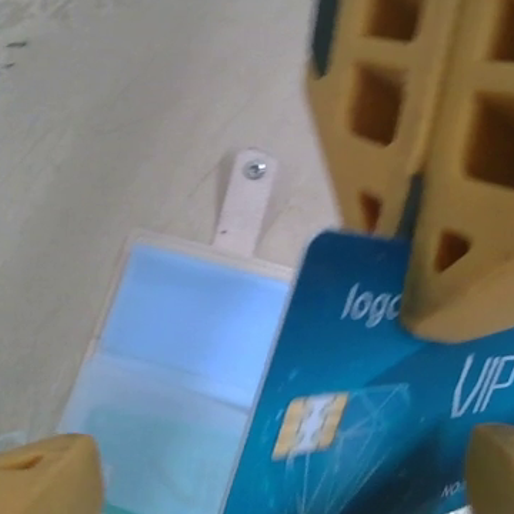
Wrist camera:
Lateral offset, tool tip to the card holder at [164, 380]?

Left by 51 millimeters.

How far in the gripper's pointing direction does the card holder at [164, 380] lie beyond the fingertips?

131 millimeters.

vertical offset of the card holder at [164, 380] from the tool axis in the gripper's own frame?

Down by 93 millimeters.

